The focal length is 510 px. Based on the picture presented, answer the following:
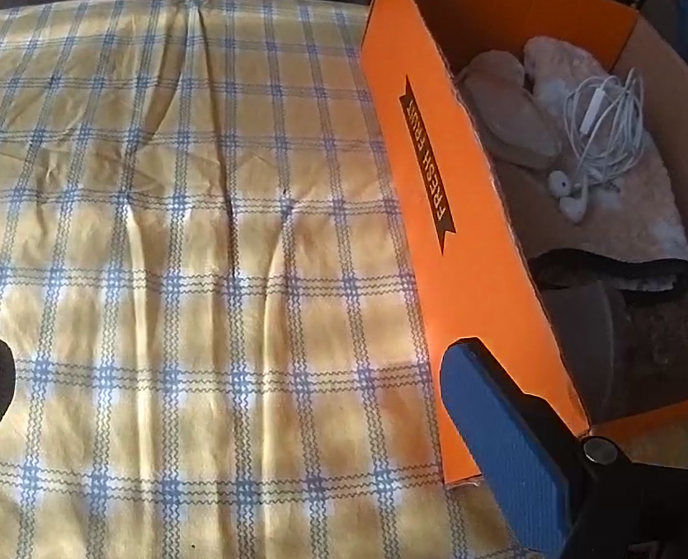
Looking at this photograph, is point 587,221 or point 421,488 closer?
point 421,488

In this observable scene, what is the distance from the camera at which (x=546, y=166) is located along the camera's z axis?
280 mm

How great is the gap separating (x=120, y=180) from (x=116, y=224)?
29 millimetres

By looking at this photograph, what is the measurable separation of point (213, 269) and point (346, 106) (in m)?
0.148

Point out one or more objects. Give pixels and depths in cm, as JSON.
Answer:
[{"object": "orange cardboard box", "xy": [460, 242], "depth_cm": 20.4}, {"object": "yellow checked tablecloth", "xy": [114, 242], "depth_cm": 22.6}]

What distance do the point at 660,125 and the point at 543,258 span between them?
222mm

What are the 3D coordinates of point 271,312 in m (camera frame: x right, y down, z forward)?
(-0.032, 0.015, 0.231)

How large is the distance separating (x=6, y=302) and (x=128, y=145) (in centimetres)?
11.3

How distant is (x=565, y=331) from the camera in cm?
19.3

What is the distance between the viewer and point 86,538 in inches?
6.36

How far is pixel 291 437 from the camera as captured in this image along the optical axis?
0.207 metres

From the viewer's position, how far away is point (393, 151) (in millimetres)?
286

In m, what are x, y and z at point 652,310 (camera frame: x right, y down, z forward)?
(0.188, 0.026, 0.268)

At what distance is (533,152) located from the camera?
0.270m

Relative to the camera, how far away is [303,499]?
0.635ft

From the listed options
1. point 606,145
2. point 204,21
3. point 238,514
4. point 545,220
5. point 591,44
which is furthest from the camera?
point 591,44

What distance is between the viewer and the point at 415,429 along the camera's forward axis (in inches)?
8.75

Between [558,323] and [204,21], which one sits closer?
[558,323]
